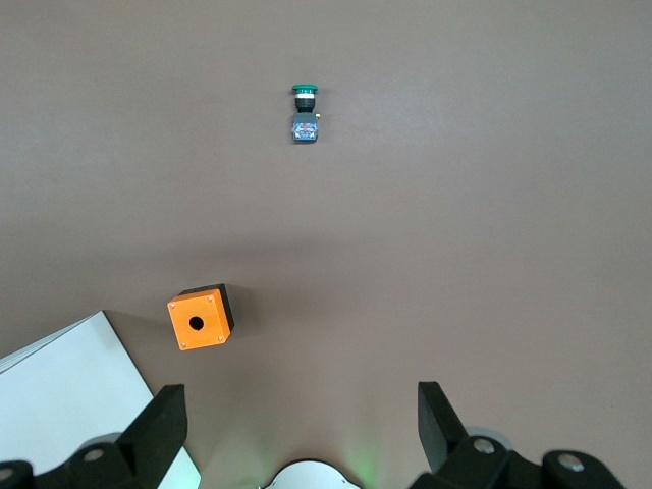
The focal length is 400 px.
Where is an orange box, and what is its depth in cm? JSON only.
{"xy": [200, 311], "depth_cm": 59.0}
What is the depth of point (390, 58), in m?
0.57
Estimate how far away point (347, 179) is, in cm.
60.8
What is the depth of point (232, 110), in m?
0.59
